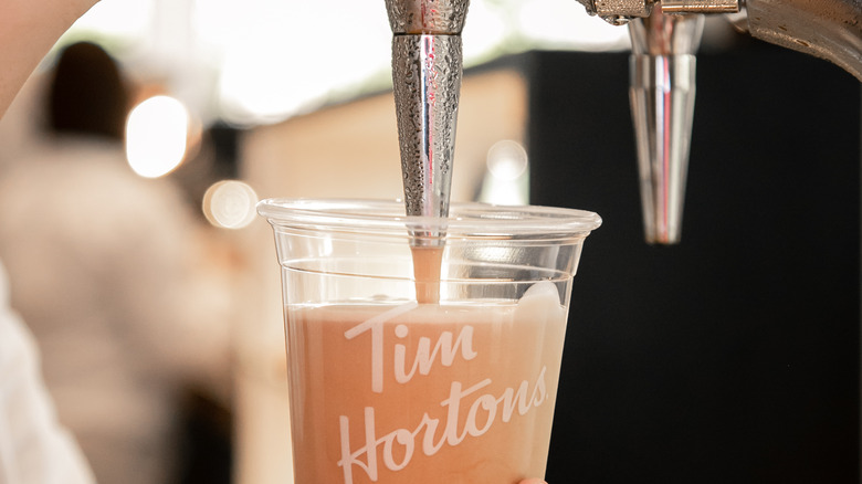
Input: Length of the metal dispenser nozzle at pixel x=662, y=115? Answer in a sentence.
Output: Lengthwise, the metal dispenser nozzle at pixel x=662, y=115 comes in at around 7.3 cm.
